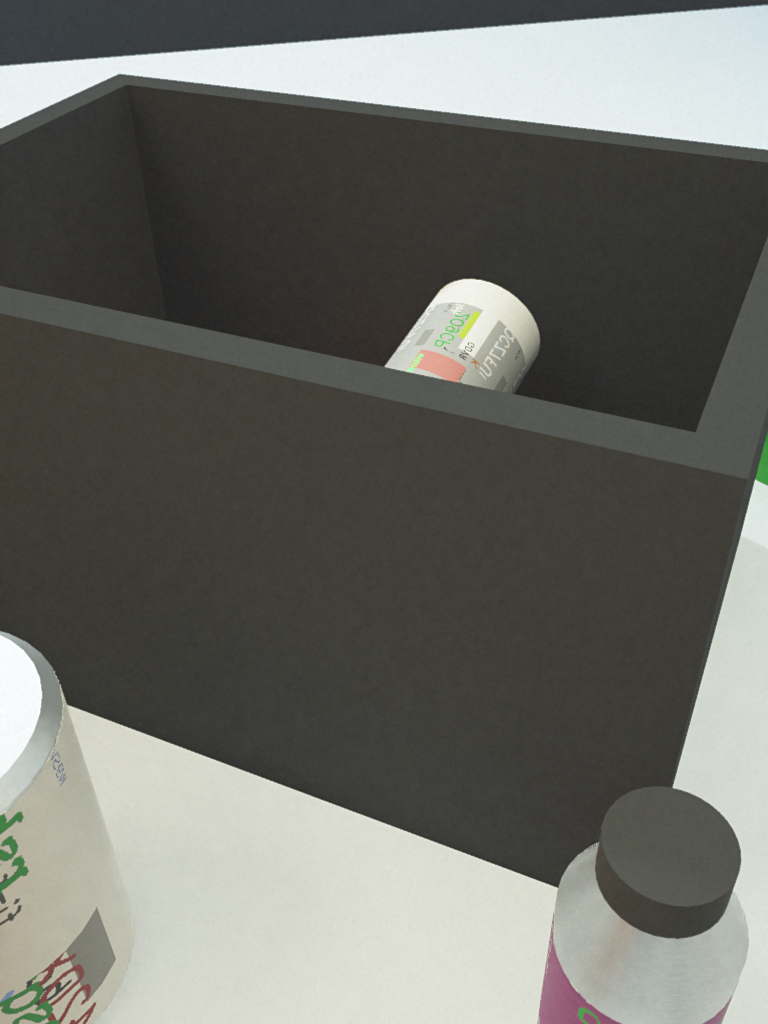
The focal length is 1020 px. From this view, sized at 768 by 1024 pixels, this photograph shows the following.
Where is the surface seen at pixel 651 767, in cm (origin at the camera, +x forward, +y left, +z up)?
(27.3, -7.2, -6.9)

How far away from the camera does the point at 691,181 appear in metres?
0.36

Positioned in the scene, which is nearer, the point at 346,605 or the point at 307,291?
the point at 346,605

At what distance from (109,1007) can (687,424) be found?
0.986ft

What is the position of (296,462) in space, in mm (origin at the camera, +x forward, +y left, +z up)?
(261, 22, 13)

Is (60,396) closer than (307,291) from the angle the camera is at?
Yes

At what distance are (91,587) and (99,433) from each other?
2.70 inches

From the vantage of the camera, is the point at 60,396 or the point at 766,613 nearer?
the point at 60,396

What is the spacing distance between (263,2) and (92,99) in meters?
2.84

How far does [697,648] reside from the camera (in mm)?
242

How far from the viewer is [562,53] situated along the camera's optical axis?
42.28 inches

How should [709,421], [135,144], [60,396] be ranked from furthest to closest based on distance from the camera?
[135,144], [60,396], [709,421]

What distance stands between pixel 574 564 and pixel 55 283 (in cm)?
28.1

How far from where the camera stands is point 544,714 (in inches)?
10.97

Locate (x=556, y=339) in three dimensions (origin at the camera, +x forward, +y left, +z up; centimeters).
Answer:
(42.3, -7.2, 7.2)

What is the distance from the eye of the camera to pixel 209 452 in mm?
273

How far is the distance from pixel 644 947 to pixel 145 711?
0.20m

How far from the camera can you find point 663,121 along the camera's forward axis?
0.90 metres

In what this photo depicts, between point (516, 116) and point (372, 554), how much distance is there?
75.5 cm

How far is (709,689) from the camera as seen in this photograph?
388mm

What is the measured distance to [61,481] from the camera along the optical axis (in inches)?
12.11

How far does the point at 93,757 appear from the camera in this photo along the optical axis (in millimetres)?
369

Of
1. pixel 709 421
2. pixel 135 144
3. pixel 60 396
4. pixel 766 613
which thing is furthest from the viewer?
pixel 135 144
